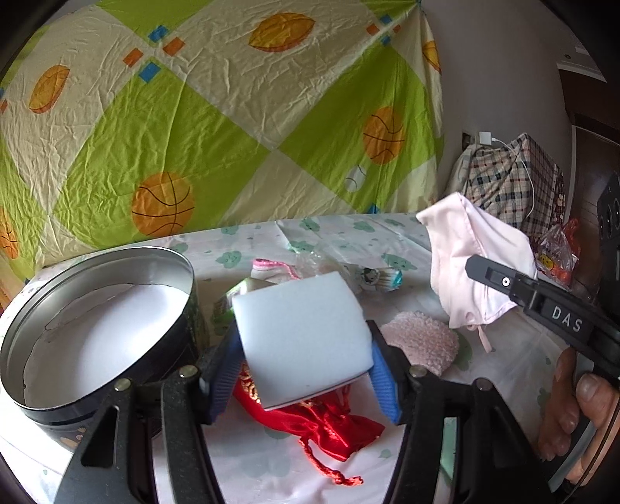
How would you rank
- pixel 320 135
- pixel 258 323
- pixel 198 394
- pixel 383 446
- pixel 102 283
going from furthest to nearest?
pixel 320 135, pixel 102 283, pixel 383 446, pixel 258 323, pixel 198 394

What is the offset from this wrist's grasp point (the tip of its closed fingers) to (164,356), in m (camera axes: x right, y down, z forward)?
(-0.092, 0.026, 0.000)

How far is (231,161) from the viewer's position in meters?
0.44

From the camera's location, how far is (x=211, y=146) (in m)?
0.40

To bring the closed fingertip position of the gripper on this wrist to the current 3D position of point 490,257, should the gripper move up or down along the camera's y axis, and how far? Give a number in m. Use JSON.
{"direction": "up", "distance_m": 0.041}

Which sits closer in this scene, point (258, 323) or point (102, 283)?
point (258, 323)

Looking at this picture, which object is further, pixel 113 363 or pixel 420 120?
pixel 420 120

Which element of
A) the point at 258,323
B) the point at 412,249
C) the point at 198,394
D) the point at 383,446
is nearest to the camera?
the point at 198,394

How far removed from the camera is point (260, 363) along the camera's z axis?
0.09 m

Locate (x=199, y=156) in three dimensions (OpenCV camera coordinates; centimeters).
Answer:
(-20.6, -21.7, 40.4)

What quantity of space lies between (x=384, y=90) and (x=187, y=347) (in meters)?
0.67

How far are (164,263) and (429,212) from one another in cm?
29.6

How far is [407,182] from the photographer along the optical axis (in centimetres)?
60.9

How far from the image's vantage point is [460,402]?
60 mm

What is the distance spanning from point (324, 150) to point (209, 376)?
54.3cm

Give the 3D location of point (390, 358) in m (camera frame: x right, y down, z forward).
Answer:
(0.035, 0.037, 0.085)

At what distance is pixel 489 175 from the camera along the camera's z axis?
58.2 centimetres

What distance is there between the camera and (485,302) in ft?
0.45

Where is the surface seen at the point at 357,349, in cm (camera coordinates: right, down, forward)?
(2.4, 3.6, 9.6)

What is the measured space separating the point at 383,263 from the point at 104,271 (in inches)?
17.18

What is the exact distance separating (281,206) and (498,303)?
492 millimetres

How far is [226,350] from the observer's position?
90 millimetres

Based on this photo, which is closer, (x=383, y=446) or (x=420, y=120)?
(x=383, y=446)

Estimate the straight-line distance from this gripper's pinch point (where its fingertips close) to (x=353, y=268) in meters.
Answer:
0.16

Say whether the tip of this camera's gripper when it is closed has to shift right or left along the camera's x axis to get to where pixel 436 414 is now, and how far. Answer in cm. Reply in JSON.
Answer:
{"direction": "right", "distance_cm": 4.1}

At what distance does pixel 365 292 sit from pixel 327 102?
0.42 metres

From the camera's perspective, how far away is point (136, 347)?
0.632 ft
